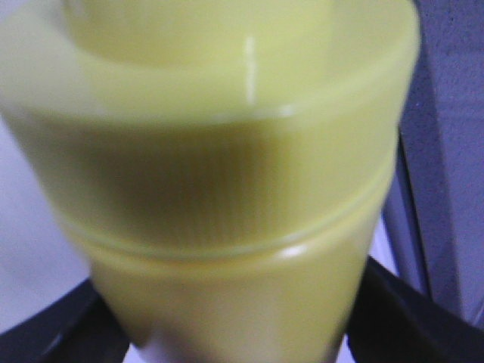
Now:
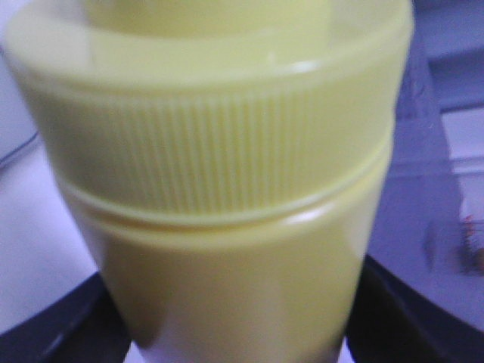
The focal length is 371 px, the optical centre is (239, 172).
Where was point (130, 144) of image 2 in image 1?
moved
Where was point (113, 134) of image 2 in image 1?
moved
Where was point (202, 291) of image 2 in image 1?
moved
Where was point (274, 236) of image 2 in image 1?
moved
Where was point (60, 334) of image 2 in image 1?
on the gripper
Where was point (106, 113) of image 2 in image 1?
moved
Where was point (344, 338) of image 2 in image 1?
on the gripper
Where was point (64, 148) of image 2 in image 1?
moved
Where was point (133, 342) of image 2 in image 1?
on the gripper
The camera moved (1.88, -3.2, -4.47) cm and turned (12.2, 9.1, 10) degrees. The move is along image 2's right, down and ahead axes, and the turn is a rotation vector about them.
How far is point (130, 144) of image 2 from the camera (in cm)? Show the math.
In image 1: it moved, so can't triangulate
Depth by eye ≈ 6.1 cm
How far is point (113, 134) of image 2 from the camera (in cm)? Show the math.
In image 1: it moved, so can't triangulate
Depth by eye ≈ 6.1 cm
